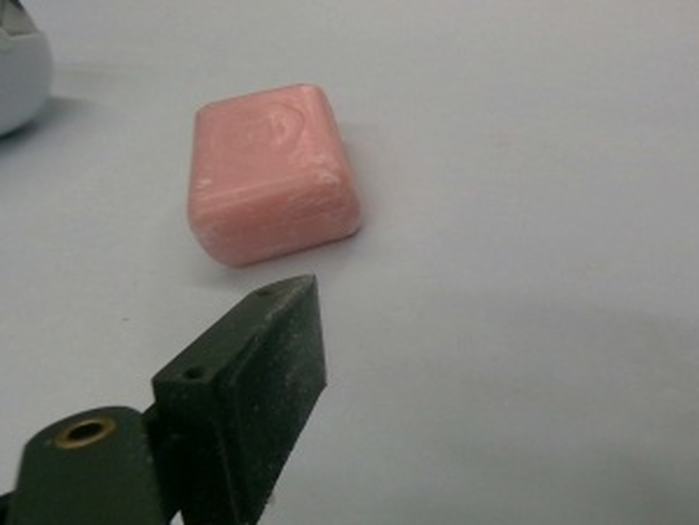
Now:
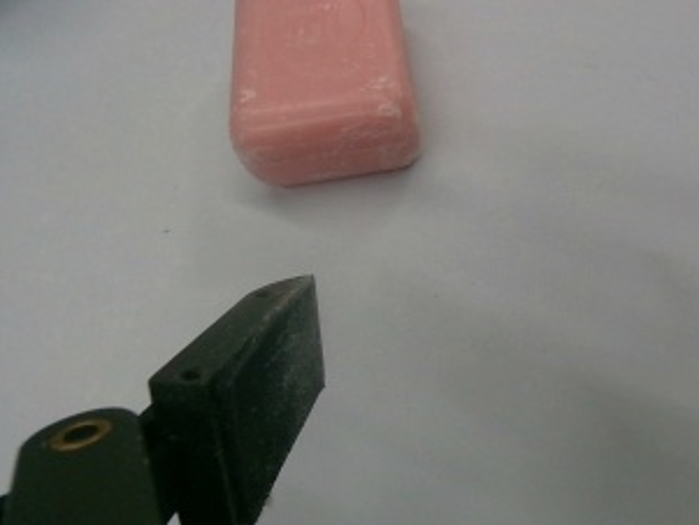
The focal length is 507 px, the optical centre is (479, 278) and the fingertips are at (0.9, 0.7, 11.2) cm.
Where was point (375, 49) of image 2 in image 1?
[313, 138]
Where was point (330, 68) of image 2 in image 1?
[276, 155]
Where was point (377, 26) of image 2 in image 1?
[315, 124]
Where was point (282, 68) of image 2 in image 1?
[234, 161]
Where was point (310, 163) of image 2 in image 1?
[261, 236]
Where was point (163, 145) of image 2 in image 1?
[125, 252]
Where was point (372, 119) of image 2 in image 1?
[315, 187]
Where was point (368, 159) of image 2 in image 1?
[314, 226]
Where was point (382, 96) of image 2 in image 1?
[322, 169]
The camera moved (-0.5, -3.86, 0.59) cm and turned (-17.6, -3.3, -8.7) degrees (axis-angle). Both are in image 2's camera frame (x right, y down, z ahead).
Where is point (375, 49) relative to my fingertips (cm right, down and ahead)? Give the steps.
Match in image 1: (313, 138)
Lens distortion: small
With the camera's turn undone = (313, 138) rotated by (17.6, 3.3, 8.7) degrees = (361, -73)
Disparity in y = -73 - 49 = -122 px
Pixels from centre = -73 - 278 = -351 px
Depth = (focal length * move down - pixels from centre * move ahead) / disparity = (507 * (-3.86) - (-351) * 0.59) / (-122) = (-1957.02 - (-207.09)) / (-122) = -1749.93 / (-122) = 14.3 cm
Right of the camera = (x - centre x) * depth / focal length = (375 - 479) * 14.3 / 507 = -2.9 cm
Down from the camera = (y - centre y) * depth / focal length = (49 - 278) * 14.3 / 507 = -6.5 cm
From the fingertips = (right, down, depth) - fingertips = (-2.9, -6.5, 14.3) - (0.9, 0.7, 11.2) = (-3.8, -7.2, 3.1) cm
Is that point where the fingertips would close? no
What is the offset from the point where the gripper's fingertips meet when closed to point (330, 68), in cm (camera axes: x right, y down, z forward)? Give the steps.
Match in image 1: (276, 155)
Lens distortion: small
With the camera's turn undone = (276, 155) rotated by (17.6, 3.3, 8.7) degrees = (319, -57)
Disparity in y = -57 - 68 = -125 px
Pixels from centre = -57 - 278 = -335 px
Depth = (focal length * move down - pixels from centre * move ahead) / disparity = (507 * (-3.86) - (-335) * 0.59) / (-125) = (-1957.02 - (-197.65)) / (-125) = -1759.37 / (-125) = 14.1 cm
Right of the camera = (x - centre x) * depth / focal length = (330 - 479) * 14.1 / 507 = -4.1 cm
Down from the camera = (y - centre y) * depth / focal length = (68 - 278) * 14.1 / 507 = -5.8 cm
From the fingertips = (right, down, depth) - fingertips = (-4.1, -5.8, 14.1) - (0.9, 0.7, 11.2) = (-5.0, -6.5, 2.9) cm
Is that point where the fingertips would close? no
